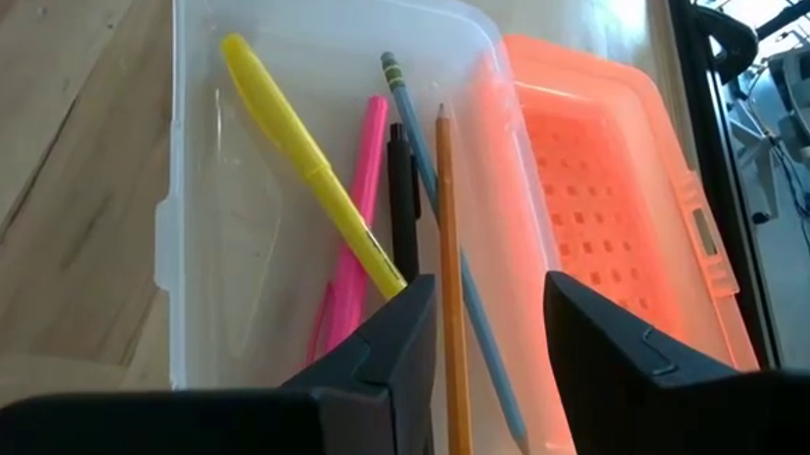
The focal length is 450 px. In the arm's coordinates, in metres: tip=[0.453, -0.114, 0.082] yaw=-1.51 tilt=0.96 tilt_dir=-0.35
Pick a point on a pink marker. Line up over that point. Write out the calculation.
Pink marker: at (340, 315)
Spot straight below the gripper: (372, 347)
Error right in the image ~ -0.017 m
Error up in the image ~ 0.007 m
Image right, in the arm's axes = (cos(yaw), sin(yaw)) = (cos(-1.51), sin(-1.51)) = (0.061, -0.998)
Image up, in the arm's axes = (-sin(yaw), cos(yaw)) = (0.998, 0.061)
Move = error right * image right + error up * image up = -0.017 * (0.061, -0.998) + 0.007 * (0.998, 0.061) = (0.006, 0.017) m
Goal = tip + move = (0.453, -0.114) + (0.006, 0.017) = (0.459, -0.097) m
Distance to move = sqrt(0.006**2 + 0.017**2) = 0.018 m
Lined up before the move (within 0.02 m)? 0.018 < 0.02, so yes
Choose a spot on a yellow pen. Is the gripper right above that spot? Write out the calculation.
Yellow pen: at (265, 100)
Spot straight below the gripper: (372, 347)
Error right in the image ~ -0.056 m
Error up in the image ~ 0.077 m
Image right, in the arm's axes = (cos(yaw), sin(yaw)) = (cos(-1.51), sin(-1.51)) = (0.061, -0.998)
Image up, in the arm's axes = (-sin(yaw), cos(yaw)) = (0.998, 0.061)
Move = error right * image right + error up * image up = -0.056 * (0.061, -0.998) + 0.077 * (0.998, 0.061) = (0.073, 0.061) m
Goal = tip + move = (0.453, -0.114) + (0.073, 0.061) = (0.526, -0.053) m
Distance to move = sqrt(0.073**2 + 0.061**2) = 0.095 m
Lined up (within 0.02 m)? 0.095 >= 0.02, so no
